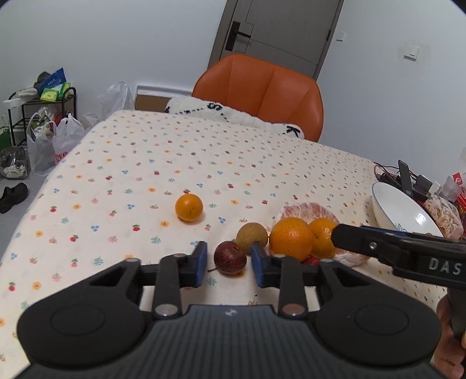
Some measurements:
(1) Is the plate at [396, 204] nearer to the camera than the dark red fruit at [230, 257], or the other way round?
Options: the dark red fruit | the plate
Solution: the dark red fruit
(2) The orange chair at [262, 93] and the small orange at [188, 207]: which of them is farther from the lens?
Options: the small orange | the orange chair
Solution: the orange chair
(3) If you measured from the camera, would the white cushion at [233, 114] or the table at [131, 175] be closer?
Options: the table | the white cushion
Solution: the table
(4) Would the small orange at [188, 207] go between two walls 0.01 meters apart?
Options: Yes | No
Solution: No
